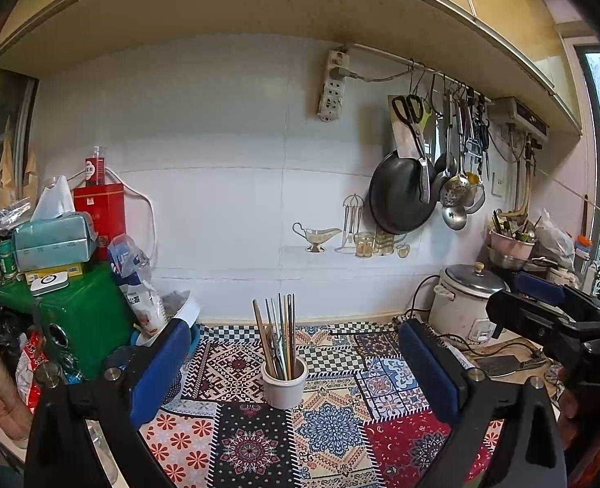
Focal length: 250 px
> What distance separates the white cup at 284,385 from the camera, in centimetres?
roughly 41.0 cm
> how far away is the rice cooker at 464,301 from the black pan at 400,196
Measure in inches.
roughly 13.7 in
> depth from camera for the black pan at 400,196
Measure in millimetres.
roughly 598 mm
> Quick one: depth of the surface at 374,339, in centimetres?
roughly 70.2 cm
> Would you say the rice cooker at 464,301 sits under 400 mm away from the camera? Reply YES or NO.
NO
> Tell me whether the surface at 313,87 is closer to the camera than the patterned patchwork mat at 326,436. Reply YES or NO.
NO
